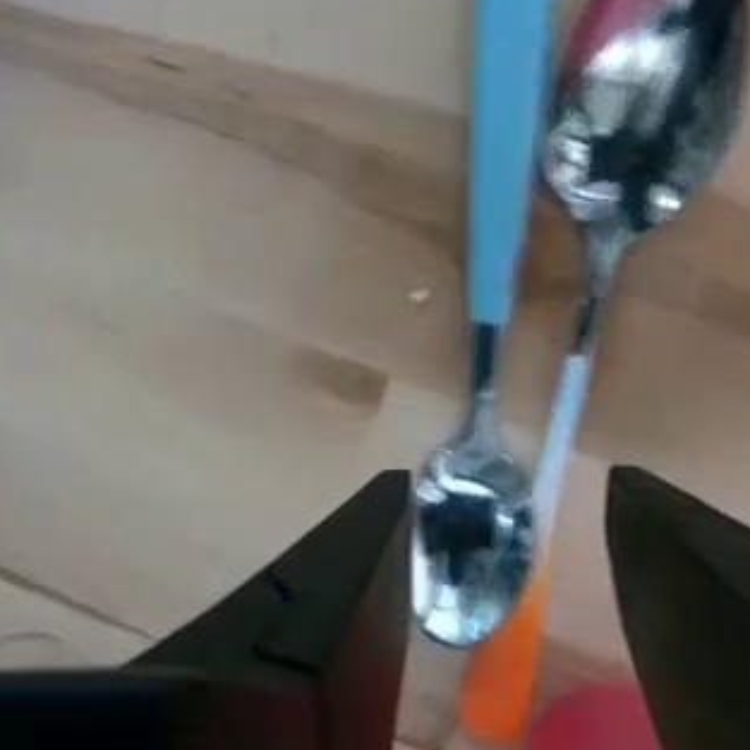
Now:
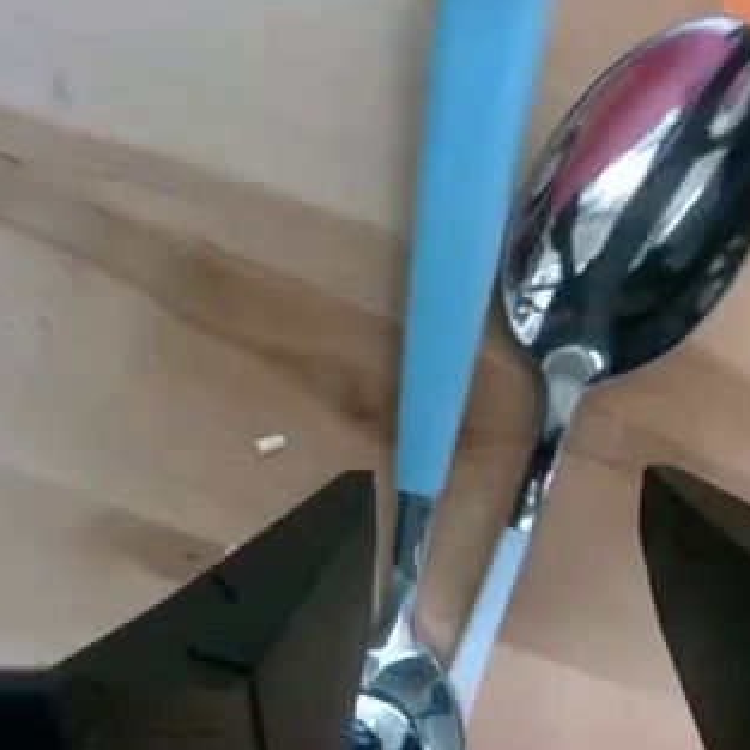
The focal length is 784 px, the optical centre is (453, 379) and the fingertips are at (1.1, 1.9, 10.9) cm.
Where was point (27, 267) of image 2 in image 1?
[252, 171]
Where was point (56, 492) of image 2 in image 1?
[270, 337]
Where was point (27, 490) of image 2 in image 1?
[251, 335]
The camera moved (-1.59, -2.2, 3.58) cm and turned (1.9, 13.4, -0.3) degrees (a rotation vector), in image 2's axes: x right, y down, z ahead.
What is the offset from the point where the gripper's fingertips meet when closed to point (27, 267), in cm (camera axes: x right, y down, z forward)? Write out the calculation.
Same point in image 1: (252, 171)
Lens distortion: small
Without the rotation = (252, 171) rotated by (-1.9, -13.4, 0.3) degrees = (44, 179)
Shift in y = 179 - 267 = -88 px
Pixels from centre = 179 - 379 = -200 px
Depth = (focal length * move down - pixels from centre * move ahead) / shift = (784 * (-2.2) - (-200) * 3.58) / (-88) = (-1724.8 - (-716)) / (-88) = -1008.8 / (-88) = 11.5 cm
Right of the camera = (x - centre x) * depth / focal length = (27 - 453) * 11.5 / 784 = -6.2 cm
Down from the camera = (y - centre y) * depth / focal length = (267 - 379) * 11.5 / 784 = -1.6 cm
From the fingertips = (right, down, depth) - fingertips = (-6.2, -1.6, 11.5) - (1.1, 1.9, 10.9) = (-7.3, -3.5, 0.6) cm
Would the fingertips close on that exact spot? no
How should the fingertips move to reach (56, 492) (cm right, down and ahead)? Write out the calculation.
Same point in image 1: (270, 337)
Lens distortion: small
Without the rotation = (270, 337) rotated by (-1.9, -13.4, 0.3) degrees = (62, 359)
Shift in y = 359 - 492 = -133 px
Pixels from centre = 359 - 379 = -20 px
Depth = (focal length * move down - pixels from centre * move ahead) / shift = (784 * (-2.2) - (-20) * 3.58) / (-133) = (-1724.8 - (-71.6)) / (-133) = -1653.2 / (-133) = 12.4 cm
Right of the camera = (x - centre x) * depth / focal length = (56 - 453) * 12.4 / 784 = -6.3 cm
Down from the camera = (y - centre y) * depth / focal length = (492 - 379) * 12.4 / 784 = 1.8 cm
From the fingertips = (right, down, depth) - fingertips = (-6.3, 1.8, 12.4) - (1.1, 1.9, 10.9) = (-7.4, -0.1, 1.5) cm
Would the fingertips close on that exact spot? no
